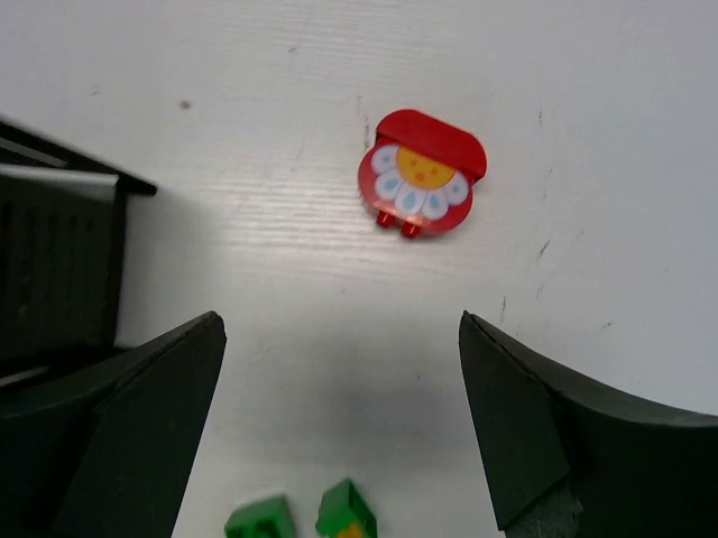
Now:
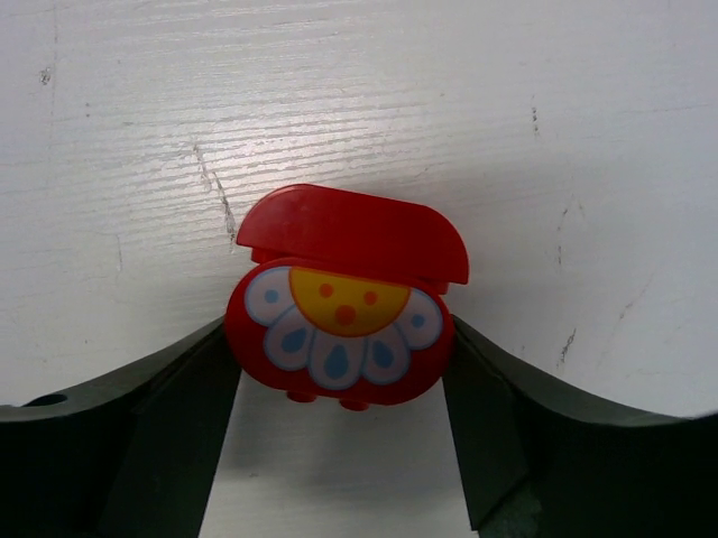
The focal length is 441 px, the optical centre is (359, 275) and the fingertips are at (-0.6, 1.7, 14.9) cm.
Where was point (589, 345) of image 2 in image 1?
[556, 252]
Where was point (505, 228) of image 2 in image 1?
[516, 172]
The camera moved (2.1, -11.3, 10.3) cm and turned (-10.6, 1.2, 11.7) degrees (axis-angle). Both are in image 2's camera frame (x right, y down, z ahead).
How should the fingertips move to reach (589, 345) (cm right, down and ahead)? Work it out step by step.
In image 1: (556, 252)
Lens distortion: small
Corrected for the turn = (556, 252) rotated by (10.6, -1.2, -11.7) degrees = (534, 129)
Shift in y = 129 - 345 = -216 px
Pixels from centre = 129 - 275 = -146 px
Depth = (focal length * move down - pixels from centre * move ahead) / shift = (441 * (-11.3) - (-146) * 10.3) / (-216) = (-4983.3 - (-1503.8)) / (-216) = -3479.5 / (-216) = 16.1 cm
Right of the camera = (x - centre x) * depth / focal length = (589 - 359) * 16.1 / 441 = 8.4 cm
Down from the camera = (y - centre y) * depth / focal length = (345 - 275) * 16.1 / 441 = 2.6 cm
From the fingertips = (right, down, depth) - fingertips = (8.4, 2.6, 16.1) - (-0.6, 1.7, 14.9) = (9.0, 0.9, 1.2) cm
If I closed now, would that point be between the fingertips? no
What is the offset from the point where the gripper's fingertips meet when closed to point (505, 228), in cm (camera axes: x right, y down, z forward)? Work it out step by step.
In image 1: (516, 172)
Lens distortion: small
Corrected for the turn = (516, 172) rotated by (10.6, -1.2, -11.7) degrees = (482, 51)
Shift in y = 51 - 228 = -177 px
Pixels from centre = 51 - 275 = -224 px
Depth = (focal length * move down - pixels from centre * move ahead) / shift = (441 * (-11.3) - (-224) * 10.3) / (-177) = (-4983.3 - (-2307.2)) / (-177) = -2676.1 / (-177) = 15.1 cm
Right of the camera = (x - centre x) * depth / focal length = (505 - 359) * 15.1 / 441 = 5.0 cm
Down from the camera = (y - centre y) * depth / focal length = (228 - 275) * 15.1 / 441 = -1.6 cm
From the fingertips = (right, down, depth) - fingertips = (5.0, -1.6, 15.1) - (-0.6, 1.7, 14.9) = (5.6, -3.3, 0.2) cm
If I closed now, would that point be between the fingertips? no
